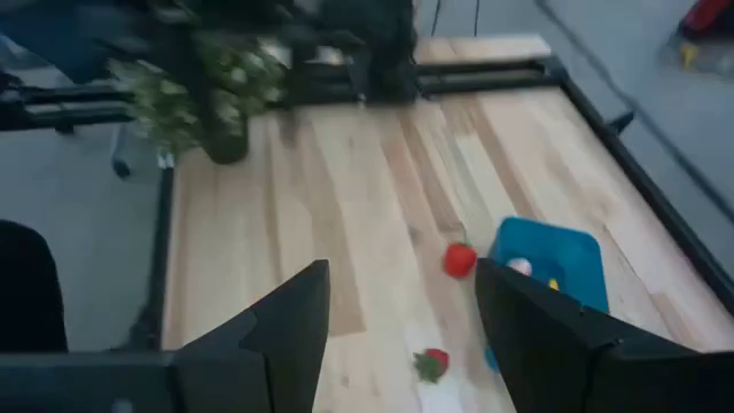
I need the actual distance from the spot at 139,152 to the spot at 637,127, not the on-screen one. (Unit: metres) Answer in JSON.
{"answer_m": 2.617}
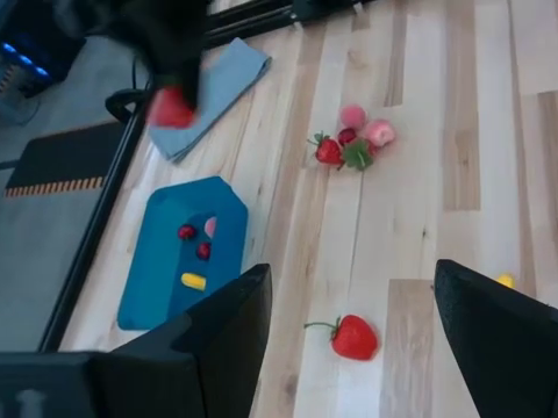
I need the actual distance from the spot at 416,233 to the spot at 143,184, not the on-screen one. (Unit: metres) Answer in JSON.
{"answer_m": 0.471}
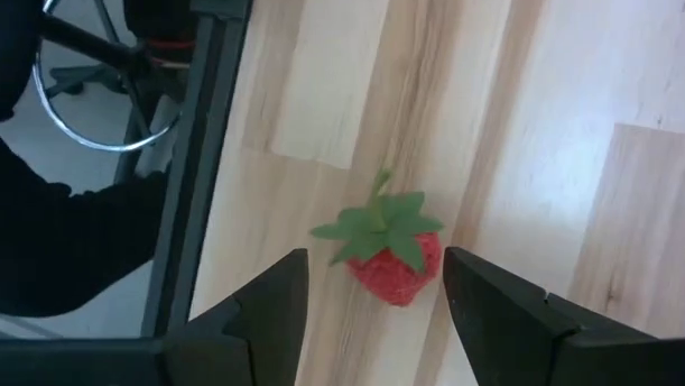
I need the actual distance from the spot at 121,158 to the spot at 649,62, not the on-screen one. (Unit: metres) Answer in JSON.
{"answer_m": 1.245}
